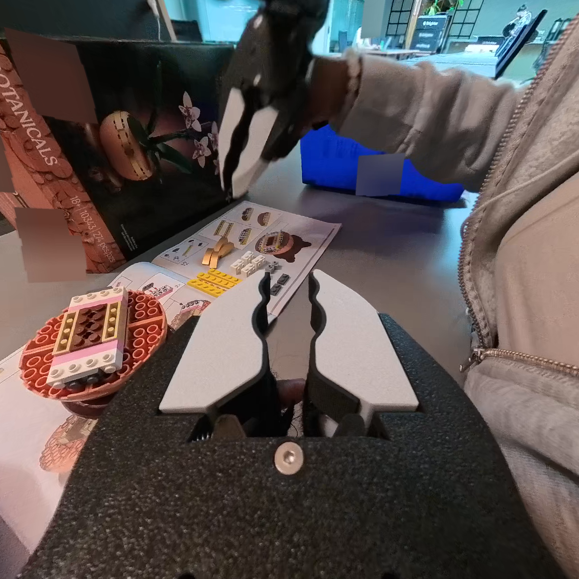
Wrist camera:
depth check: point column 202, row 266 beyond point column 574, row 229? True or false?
True.
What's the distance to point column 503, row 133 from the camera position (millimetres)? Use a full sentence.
Point column 503, row 133 appears at a camera distance of 252 millimetres.
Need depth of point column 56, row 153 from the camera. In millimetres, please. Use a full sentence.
The camera is separated from point column 56, row 153 by 206 millimetres.
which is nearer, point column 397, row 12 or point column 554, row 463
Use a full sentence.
Checking point column 397, row 12 against point column 554, row 463, the one with less depth is point column 554, row 463.
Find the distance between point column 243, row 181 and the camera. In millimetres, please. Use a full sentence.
Looking through the camera, point column 243, row 181 is about 254 millimetres away.
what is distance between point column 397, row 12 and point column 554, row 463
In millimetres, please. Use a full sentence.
A straight line from point column 397, row 12 to point column 554, row 463 would be 7628 millimetres long.
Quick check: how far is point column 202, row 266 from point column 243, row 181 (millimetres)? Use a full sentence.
Measured in 3D, the distance from point column 202, row 266 to point column 243, row 181 is 108 millimetres.
